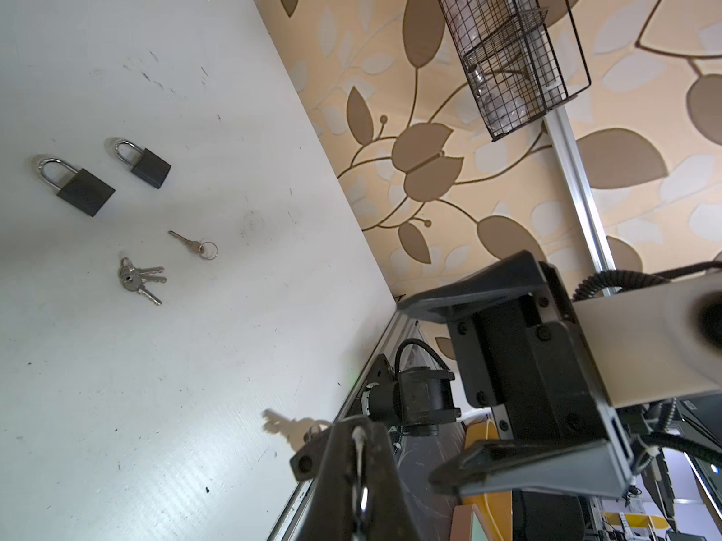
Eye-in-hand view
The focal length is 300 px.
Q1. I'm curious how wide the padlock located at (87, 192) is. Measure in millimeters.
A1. 30 mm

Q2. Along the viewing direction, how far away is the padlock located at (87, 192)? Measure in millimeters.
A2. Close to 269 mm.

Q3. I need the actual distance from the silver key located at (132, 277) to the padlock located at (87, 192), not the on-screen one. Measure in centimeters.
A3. I get 7.8 cm.

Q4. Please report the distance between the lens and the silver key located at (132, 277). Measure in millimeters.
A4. 286 mm from the camera.

